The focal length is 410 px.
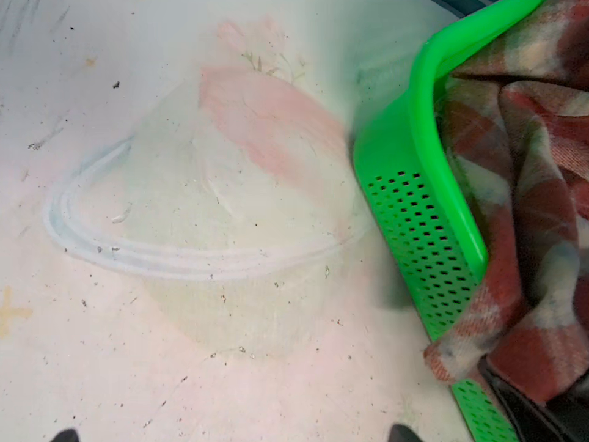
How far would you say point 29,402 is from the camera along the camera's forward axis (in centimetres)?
19.7

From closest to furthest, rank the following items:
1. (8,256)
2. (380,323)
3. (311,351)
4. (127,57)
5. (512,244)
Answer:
(8,256)
(127,57)
(512,244)
(311,351)
(380,323)

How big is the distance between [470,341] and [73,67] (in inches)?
11.14

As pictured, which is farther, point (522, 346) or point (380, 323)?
point (380, 323)

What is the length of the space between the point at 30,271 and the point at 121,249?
0.162 ft

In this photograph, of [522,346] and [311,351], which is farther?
[311,351]

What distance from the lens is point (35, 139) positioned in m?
0.21

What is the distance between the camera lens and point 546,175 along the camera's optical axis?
0.966 ft

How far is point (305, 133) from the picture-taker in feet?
1.07

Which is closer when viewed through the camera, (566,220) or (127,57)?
(127,57)

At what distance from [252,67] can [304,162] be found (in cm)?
7.9

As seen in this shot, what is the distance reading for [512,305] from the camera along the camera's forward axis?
26.4cm

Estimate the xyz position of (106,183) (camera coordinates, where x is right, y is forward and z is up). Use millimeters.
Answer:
(-114, 231, 21)

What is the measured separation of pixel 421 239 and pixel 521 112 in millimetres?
115

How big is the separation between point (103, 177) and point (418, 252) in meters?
0.23

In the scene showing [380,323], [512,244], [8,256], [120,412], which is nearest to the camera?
[8,256]

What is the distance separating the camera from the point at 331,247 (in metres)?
0.33

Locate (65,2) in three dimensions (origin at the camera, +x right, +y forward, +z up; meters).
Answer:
(-0.139, 0.225, 0.124)

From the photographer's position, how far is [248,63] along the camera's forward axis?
0.30 meters

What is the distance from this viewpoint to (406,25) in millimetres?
420

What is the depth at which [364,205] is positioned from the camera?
1.170 ft

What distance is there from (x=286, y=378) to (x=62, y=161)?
0.647 feet

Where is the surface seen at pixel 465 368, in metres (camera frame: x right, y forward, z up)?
(0.102, 0.278, -0.085)
